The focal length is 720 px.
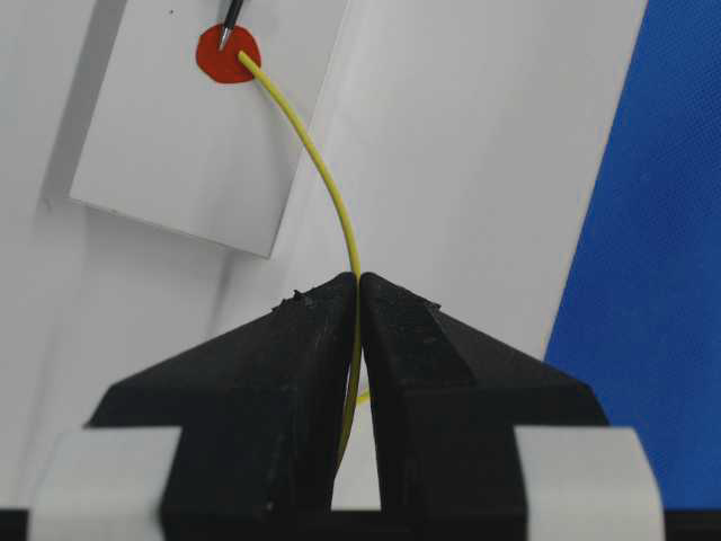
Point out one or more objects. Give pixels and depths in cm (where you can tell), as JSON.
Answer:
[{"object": "solder", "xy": [328, 182]}, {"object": "small white card", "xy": [193, 125], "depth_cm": 18.7}]

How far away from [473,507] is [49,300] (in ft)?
0.56

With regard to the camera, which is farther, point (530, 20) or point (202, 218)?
point (530, 20)

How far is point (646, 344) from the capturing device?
0.765 ft

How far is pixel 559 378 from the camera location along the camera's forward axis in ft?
0.27

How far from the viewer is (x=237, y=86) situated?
0.19 metres

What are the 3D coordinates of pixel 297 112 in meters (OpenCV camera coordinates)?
(-0.013, -0.040, 0.188)

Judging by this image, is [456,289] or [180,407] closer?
[180,407]

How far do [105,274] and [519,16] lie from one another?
0.476 feet

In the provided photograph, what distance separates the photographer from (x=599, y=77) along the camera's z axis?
0.22 meters

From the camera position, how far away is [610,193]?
22.8 cm

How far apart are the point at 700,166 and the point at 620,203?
0.03 meters

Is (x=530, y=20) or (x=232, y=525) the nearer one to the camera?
(x=232, y=525)

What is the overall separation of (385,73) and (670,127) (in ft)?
0.30

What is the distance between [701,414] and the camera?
0.23 metres

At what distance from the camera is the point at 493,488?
6.5 centimetres

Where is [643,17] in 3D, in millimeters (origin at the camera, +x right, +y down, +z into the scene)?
(93, -78, 223)

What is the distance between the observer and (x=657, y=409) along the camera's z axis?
0.773 feet
